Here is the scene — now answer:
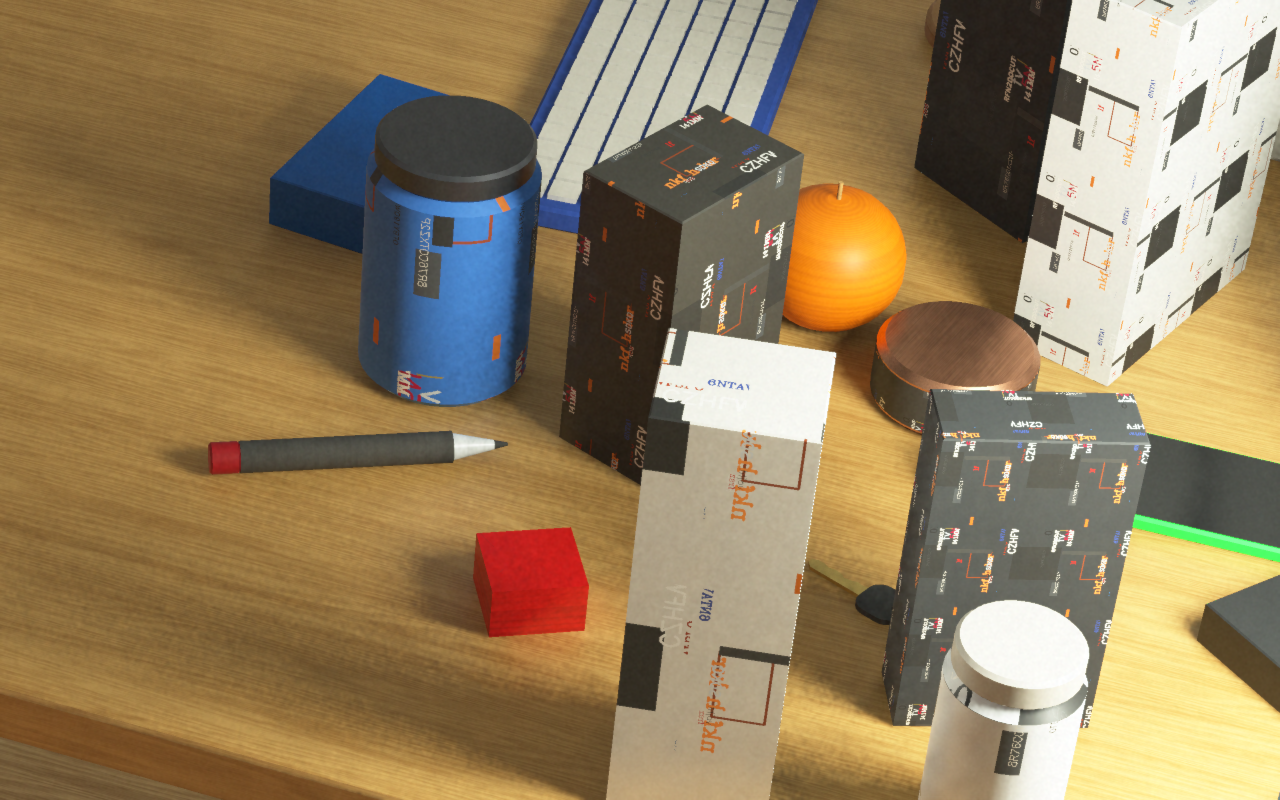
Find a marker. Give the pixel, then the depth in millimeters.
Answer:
(344, 451), 1639 millimeters

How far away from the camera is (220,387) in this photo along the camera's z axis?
169.4 centimetres

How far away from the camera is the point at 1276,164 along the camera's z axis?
196.3 centimetres

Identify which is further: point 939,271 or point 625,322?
point 939,271

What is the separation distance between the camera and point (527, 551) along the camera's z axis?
1.57 meters

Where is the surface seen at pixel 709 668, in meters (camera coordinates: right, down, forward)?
(0.029, 0.114, 1.416)

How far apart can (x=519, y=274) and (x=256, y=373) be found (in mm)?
150

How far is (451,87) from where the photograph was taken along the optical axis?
1.95 m

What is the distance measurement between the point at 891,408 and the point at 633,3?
1.362 ft

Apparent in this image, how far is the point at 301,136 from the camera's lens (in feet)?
6.21

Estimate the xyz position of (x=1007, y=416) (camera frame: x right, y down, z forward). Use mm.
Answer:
(159, 7, 1450)

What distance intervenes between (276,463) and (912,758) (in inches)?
13.74

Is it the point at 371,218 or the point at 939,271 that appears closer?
the point at 371,218

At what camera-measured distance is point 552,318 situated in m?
1.77

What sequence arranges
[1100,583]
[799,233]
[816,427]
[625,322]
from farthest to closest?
1. [799,233]
2. [625,322]
3. [1100,583]
4. [816,427]

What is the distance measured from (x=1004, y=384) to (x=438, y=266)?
0.29 meters

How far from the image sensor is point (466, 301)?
1654mm

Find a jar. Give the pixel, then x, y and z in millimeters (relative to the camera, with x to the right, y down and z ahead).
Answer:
[449,250], at (-93, -73, 1634)

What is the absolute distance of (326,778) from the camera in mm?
1468
